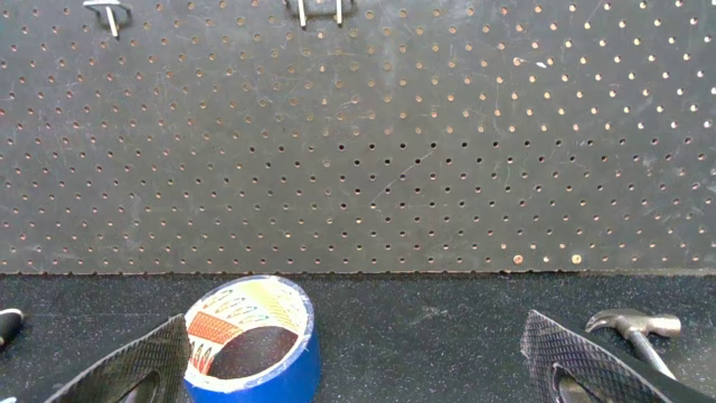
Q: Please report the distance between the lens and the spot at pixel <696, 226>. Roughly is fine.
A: 12in or so.
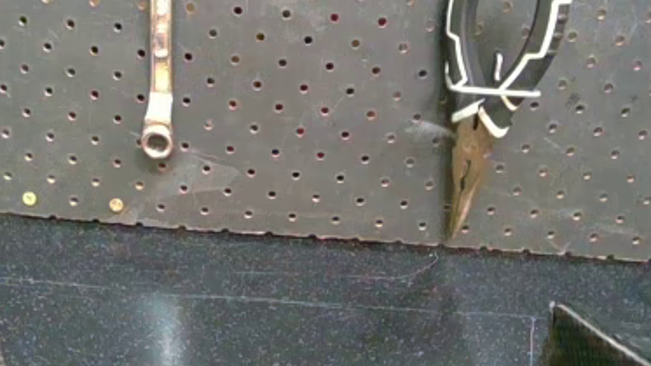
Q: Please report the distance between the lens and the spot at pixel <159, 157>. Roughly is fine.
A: 13in or so.
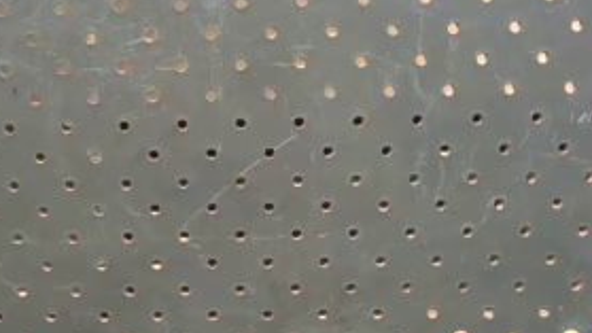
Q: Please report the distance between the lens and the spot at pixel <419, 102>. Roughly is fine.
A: 12in or so.
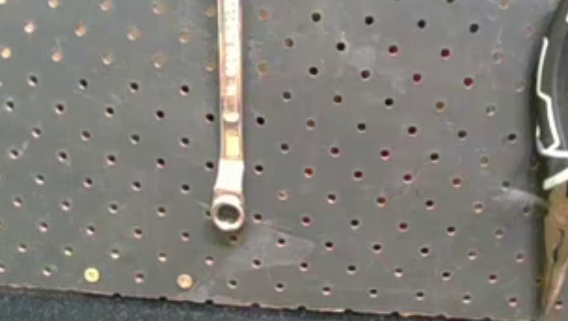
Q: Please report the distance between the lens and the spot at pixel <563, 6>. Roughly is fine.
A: 11in or so.
